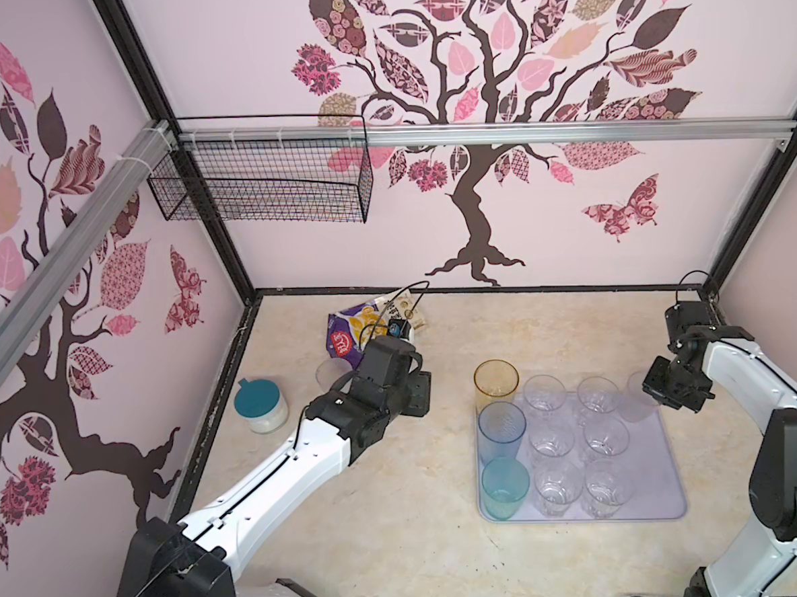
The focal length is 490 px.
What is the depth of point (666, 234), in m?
1.179
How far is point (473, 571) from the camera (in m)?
0.824
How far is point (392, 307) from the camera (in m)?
1.164
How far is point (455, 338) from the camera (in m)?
1.147
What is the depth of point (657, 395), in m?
0.859
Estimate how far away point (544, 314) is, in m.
1.194
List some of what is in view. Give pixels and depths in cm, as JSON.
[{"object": "clear glass back row", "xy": [601, 442], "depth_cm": 95.6}, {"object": "clear glass", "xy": [608, 490], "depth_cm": 89.3}, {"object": "yellow tall glass", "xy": [498, 381], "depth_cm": 90.5}, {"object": "lilac plastic tray", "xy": [574, 456], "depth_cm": 94.9}, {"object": "teal frosted glass", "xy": [505, 482], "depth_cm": 89.7}, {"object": "blue tall glass", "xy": [497, 438], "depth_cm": 81.7}]
